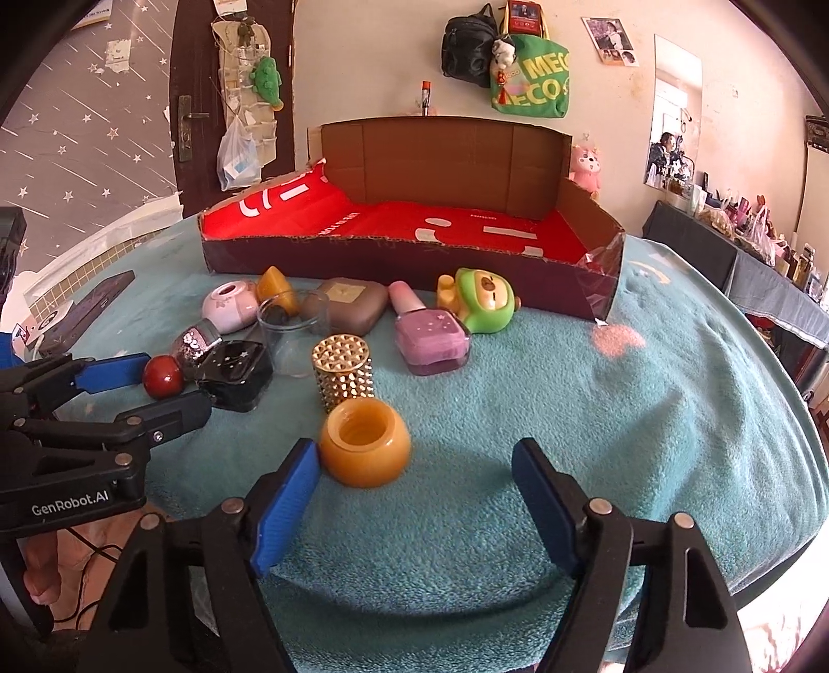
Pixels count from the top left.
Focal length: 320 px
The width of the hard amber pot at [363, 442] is 34mm.
